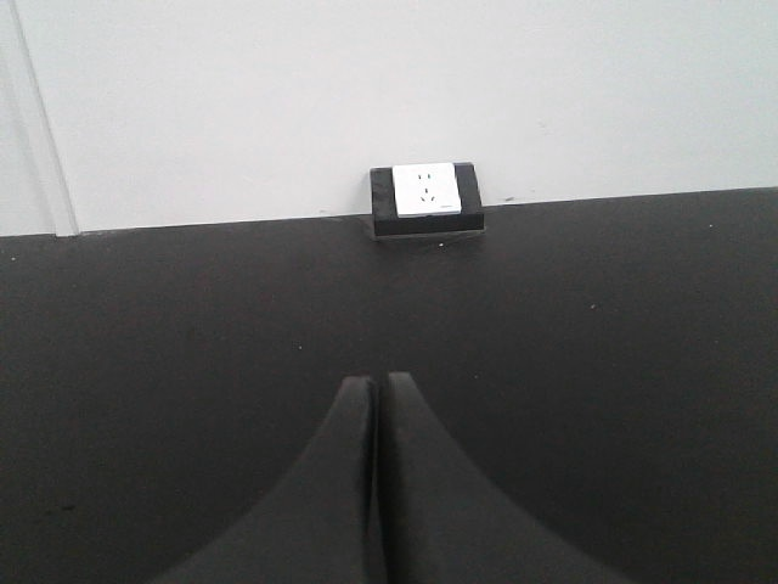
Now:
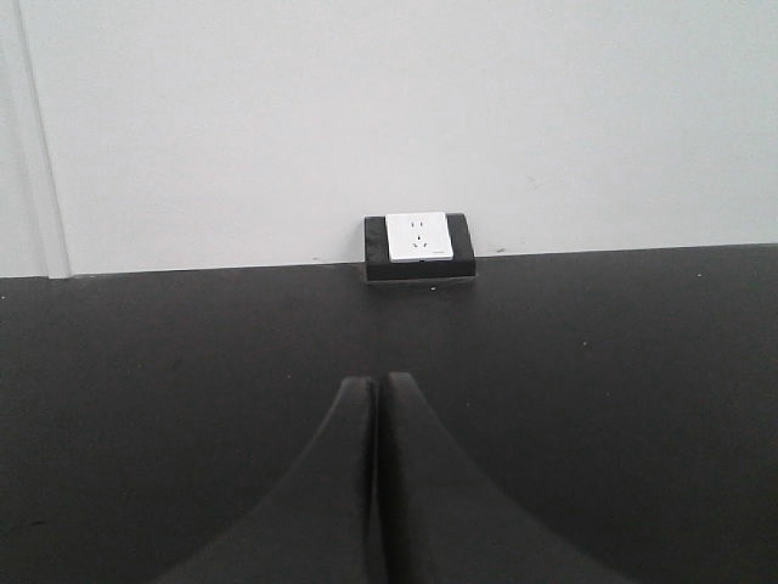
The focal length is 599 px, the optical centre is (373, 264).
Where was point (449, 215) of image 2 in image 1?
[457, 166]
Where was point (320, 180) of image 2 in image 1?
[324, 131]
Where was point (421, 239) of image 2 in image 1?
[428, 192]
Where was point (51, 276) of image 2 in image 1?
[58, 234]
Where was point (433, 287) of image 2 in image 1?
[441, 243]
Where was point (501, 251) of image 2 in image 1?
[510, 199]
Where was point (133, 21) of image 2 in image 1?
out of view
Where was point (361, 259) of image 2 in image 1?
[368, 212]
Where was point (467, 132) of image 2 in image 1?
[476, 77]
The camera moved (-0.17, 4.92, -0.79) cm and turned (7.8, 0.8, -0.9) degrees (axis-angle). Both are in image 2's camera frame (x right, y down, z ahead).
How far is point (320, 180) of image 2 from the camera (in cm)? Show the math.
Match in image 1: (324, 131)
Lens distortion: small
Without the rotation = (324, 131) rotated by (-7.8, -0.8, 0.9) degrees = (318, 214)
Disparity in y = 214 − 180 = 34 px
Pixels from centre = 214 − 264 = -50 px
Depth = (focal length × move down − pixels from centre × move ahead) / disparity = (599 × 4.92 − (-50) × (-0.79)) / 34 = (2947.08 − 39.5) / 34 = 2907.58 / 34 = 85.5 cm
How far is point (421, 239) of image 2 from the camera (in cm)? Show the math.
Match in image 1: (428, 192)
Lens distortion: small
Without the rotation = (428, 192) rotated by (-7.8, -0.8, 0.9) degrees = (420, 275)
Disparity in y = 275 − 239 = 36 px
Pixels from centre = 275 − 264 = 11 px
Depth = (focal length × move down − pixels from centre × move ahead) / disparity = (599 × 4.92 − 11 × (-0.79)) / 36 = (2947.08 − (-8.69)) / 36 = 2955.77 / 36 = 82.1 cm
